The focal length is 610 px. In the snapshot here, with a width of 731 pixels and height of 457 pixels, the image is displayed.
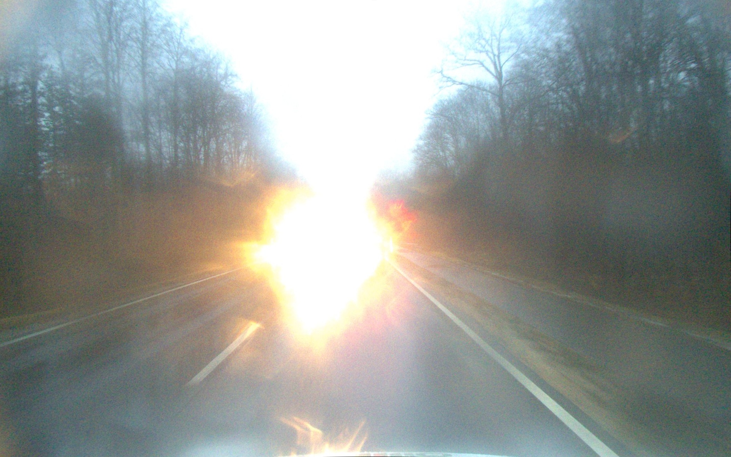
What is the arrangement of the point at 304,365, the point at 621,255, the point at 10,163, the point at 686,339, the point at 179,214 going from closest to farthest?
the point at 304,365, the point at 686,339, the point at 10,163, the point at 621,255, the point at 179,214

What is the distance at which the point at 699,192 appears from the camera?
16676 mm

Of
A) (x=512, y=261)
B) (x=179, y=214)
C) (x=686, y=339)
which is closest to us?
(x=686, y=339)

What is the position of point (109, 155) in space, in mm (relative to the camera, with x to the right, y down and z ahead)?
(-15507, -3926, 36320)

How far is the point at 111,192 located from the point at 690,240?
32.3 meters

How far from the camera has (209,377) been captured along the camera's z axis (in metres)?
6.43

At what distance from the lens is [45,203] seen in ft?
67.6

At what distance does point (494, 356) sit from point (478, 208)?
1996 inches

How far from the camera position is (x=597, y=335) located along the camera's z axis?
9868 millimetres

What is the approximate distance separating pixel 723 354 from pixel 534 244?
27.4 metres

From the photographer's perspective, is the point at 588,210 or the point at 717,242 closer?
the point at 717,242

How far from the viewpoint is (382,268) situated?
2411 cm

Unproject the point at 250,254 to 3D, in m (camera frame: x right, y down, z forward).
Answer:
(-10.64, 2.54, 54.07)

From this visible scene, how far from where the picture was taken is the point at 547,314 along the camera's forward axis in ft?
40.2

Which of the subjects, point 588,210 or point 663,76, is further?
point 588,210

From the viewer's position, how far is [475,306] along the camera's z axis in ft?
42.5

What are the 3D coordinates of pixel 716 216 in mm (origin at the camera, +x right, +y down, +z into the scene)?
(9257, -212, 16508)

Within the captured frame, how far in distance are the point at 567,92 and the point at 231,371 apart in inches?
901

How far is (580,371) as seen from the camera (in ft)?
23.4

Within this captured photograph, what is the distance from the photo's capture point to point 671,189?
1817 centimetres

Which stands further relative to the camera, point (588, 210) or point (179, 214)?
point (179, 214)

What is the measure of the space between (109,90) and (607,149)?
28163mm

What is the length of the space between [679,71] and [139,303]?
15.5 meters
